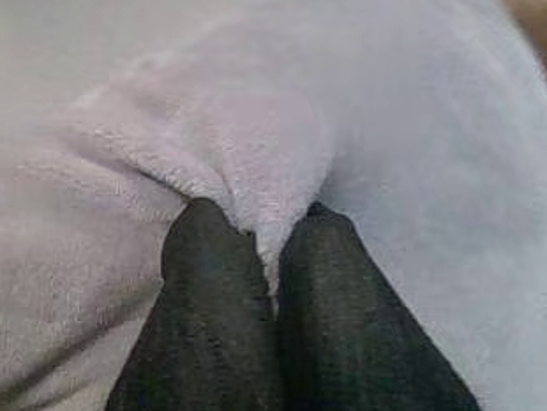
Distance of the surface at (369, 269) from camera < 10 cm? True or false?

True

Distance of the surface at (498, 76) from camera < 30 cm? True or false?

True

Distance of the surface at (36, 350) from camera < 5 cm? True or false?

False

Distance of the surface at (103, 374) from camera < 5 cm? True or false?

False

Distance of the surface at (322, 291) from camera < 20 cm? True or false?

True

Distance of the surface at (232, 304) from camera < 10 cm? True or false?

True

